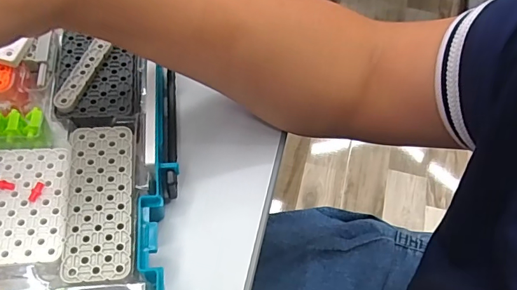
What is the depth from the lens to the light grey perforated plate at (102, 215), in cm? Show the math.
Opposite edges: (106, 126), (95, 284)
Physical size parallel to the image plane ~ 9.6 cm
Size in pixels = sqrt((106 - 95)**2 + (284 - 126)**2) = 158 px
Focal length ~ 410 px
Depth = focal length * physical size / size in pixels = 410 * 9.6 / 158 = 24.9 cm
